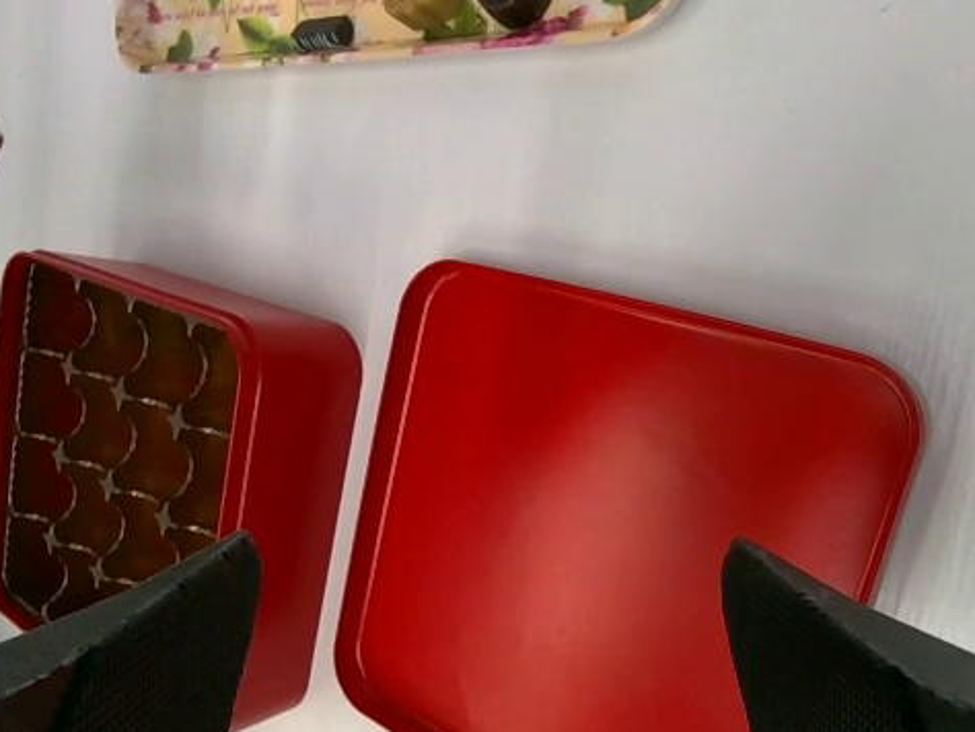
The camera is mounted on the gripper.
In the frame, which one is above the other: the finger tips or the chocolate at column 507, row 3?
the chocolate at column 507, row 3
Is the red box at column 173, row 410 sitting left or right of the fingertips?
left
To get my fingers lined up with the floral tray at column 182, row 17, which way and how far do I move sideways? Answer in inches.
left by 5.9 inches
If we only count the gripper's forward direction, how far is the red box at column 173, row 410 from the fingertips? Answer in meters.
0.148 meters
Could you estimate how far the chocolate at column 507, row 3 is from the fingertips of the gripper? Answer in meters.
0.205 meters
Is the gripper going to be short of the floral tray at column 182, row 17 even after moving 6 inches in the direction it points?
yes
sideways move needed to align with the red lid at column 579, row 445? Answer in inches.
right by 1.1 inches
